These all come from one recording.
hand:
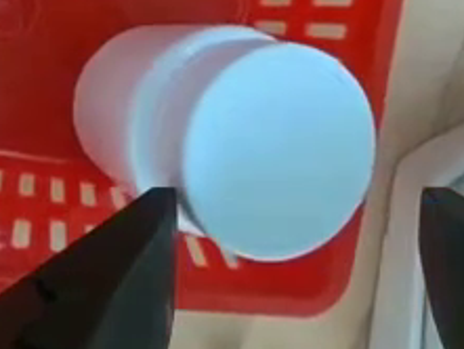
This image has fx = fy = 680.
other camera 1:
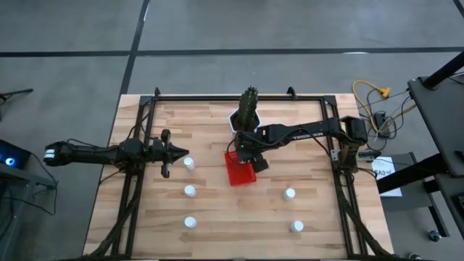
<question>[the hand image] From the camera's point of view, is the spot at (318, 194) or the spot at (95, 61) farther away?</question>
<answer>the spot at (95, 61)</answer>
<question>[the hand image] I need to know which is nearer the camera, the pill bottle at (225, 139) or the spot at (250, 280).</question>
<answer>the pill bottle at (225, 139)</answer>
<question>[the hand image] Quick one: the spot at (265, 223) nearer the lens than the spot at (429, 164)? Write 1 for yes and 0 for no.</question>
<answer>1</answer>
